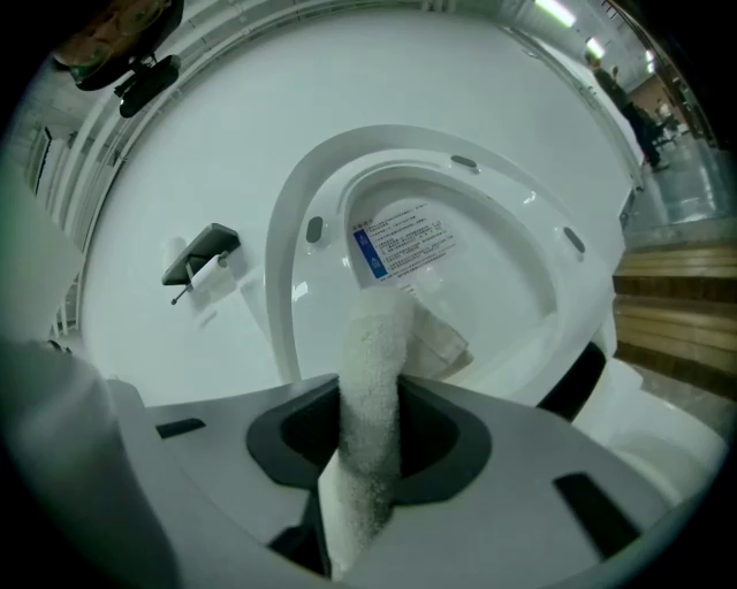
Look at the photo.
Operator: In this image, is the white terry cloth at (374, 357) over 5.3 centimeters away from the camera?
a. No
b. Yes
Robot: b
Operator: Is the separation between the spot at (470, 285) and the camera under 50 centimeters?
a. Yes
b. No
Robot: a
Operator: How far is the printed label at (396, 244) from me, looking through this camera?
a. 24.1 centimeters
b. 14.7 centimeters
c. 39.4 centimeters
d. 9.0 centimeters
Robot: a
